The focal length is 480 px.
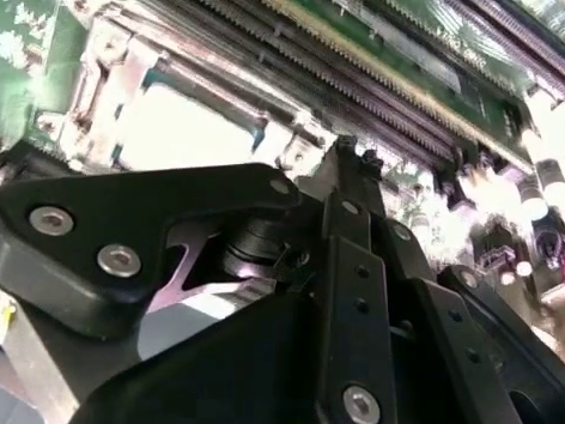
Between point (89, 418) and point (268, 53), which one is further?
point (268, 53)

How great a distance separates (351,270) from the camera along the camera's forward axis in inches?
3.53

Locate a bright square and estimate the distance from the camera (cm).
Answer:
[187,126], 16.2 cm

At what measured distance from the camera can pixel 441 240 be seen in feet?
0.624

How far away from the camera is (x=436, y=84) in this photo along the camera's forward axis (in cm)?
11.6

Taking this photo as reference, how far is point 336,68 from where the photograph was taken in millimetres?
142

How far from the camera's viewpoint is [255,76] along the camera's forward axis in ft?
0.492

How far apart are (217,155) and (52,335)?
0.106 m

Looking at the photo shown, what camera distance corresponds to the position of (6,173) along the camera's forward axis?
18.5 cm

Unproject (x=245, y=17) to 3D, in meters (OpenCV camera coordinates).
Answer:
(-0.010, -0.056, 0.136)

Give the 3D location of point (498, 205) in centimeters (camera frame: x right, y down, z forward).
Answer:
(8.0, -0.2, 17.2)

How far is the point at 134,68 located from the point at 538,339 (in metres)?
0.135

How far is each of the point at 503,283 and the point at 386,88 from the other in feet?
0.351

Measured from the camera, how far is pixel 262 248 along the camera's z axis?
109 millimetres

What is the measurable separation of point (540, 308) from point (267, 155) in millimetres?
123

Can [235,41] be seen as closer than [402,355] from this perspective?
No

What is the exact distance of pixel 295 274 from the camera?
10.9cm

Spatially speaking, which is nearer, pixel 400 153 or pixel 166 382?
pixel 166 382
